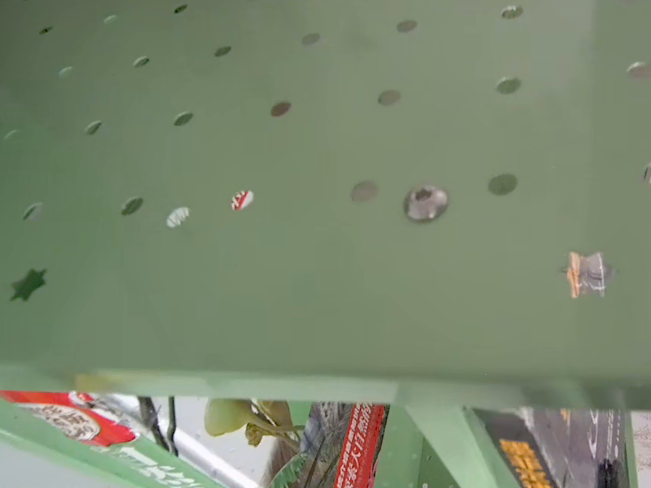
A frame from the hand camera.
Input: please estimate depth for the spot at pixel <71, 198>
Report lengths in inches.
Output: Approximately 6 inches
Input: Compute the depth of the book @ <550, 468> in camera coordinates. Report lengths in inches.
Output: Approximately 5 inches
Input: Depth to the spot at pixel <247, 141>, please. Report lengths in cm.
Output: Approximately 14 centimeters
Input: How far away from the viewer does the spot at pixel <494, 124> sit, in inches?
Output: Approximately 4 inches
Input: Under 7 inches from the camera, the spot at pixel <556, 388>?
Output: Yes
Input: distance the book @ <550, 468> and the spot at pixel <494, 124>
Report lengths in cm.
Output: Approximately 9 centimeters
